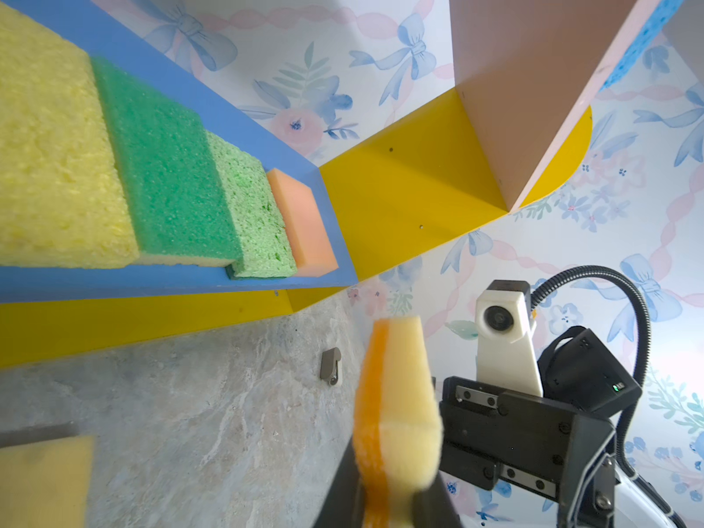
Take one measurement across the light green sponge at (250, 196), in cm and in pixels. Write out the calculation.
True span ≈ 11.6 cm
Edge pixels: (243, 151), (264, 277)
Span in the image = √((264 − 243)² + (277 − 151)²) = 128 px
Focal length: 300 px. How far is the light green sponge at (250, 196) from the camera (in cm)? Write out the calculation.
Distance from the camera = focal length × true span ÷ span in the image = 300 × 11.6 ÷ 128 = 27.2 cm
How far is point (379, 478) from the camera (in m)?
0.067
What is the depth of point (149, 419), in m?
0.270
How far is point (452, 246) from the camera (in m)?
0.803
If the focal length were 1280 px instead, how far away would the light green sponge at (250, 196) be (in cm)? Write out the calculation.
Distance from the camera = focal length × true span ÷ span in the image = 1280 × 11.6 ÷ 128 = 116.0 cm
